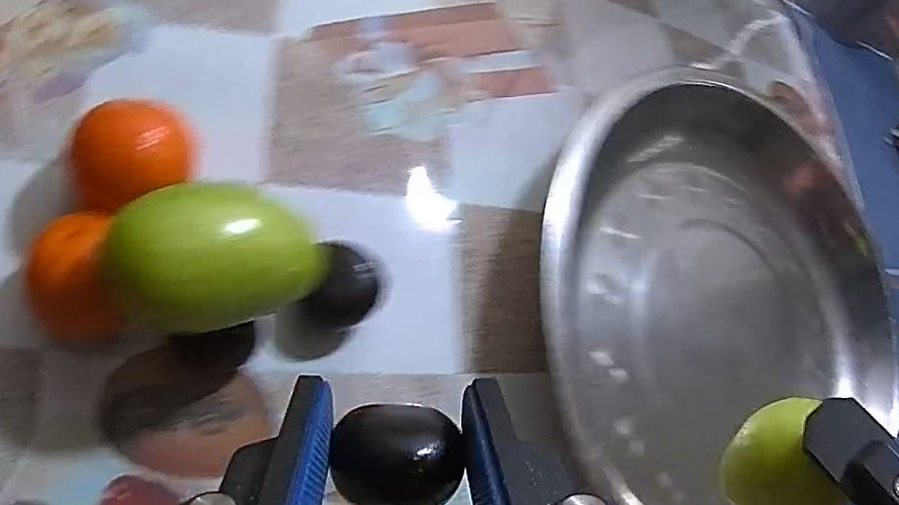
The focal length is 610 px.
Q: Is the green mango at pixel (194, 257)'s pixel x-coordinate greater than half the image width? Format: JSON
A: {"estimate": "no"}
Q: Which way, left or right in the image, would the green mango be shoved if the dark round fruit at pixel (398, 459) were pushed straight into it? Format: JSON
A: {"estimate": "left"}
